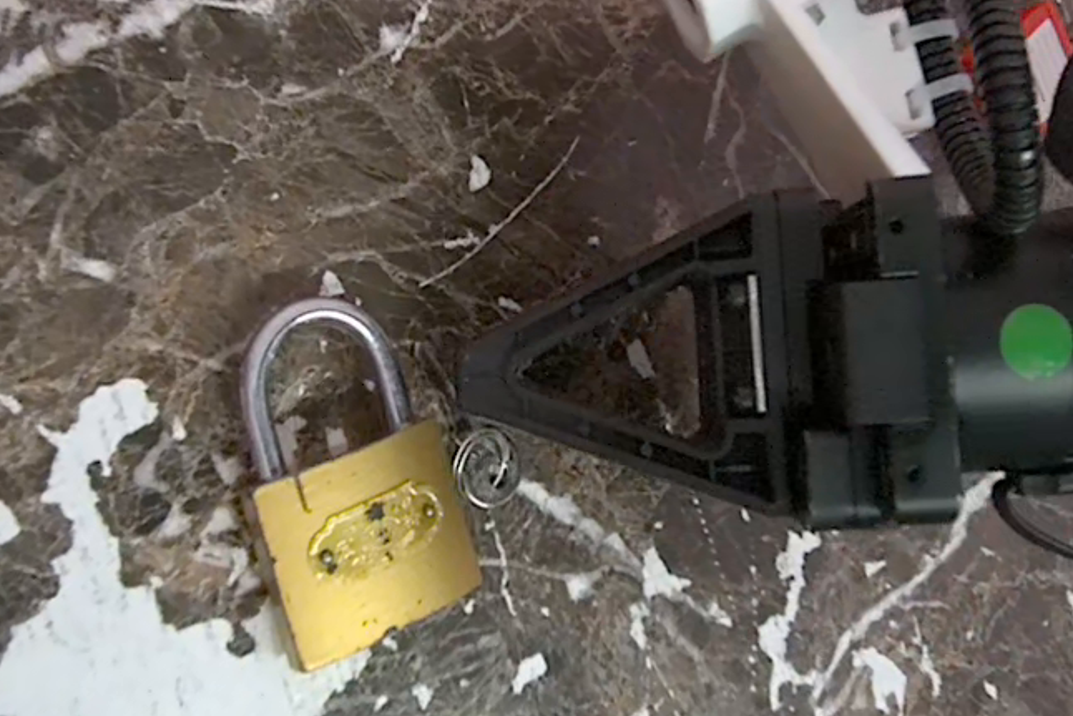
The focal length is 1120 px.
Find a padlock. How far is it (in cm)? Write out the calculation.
Location: (366, 522)
Opposite edges: (250, 501), (447, 447)
Size in pixels = sqrt((447 - 250)^2 + (501 - 447)^2) = 204 px
True size ≈ 4.7 cm
Distance from the camera = focal length * true size / size in pixels = 1120 * 4.7 / 204 = 25.8 cm
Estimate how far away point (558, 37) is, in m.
0.31
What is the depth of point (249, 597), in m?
0.25
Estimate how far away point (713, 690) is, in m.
0.32
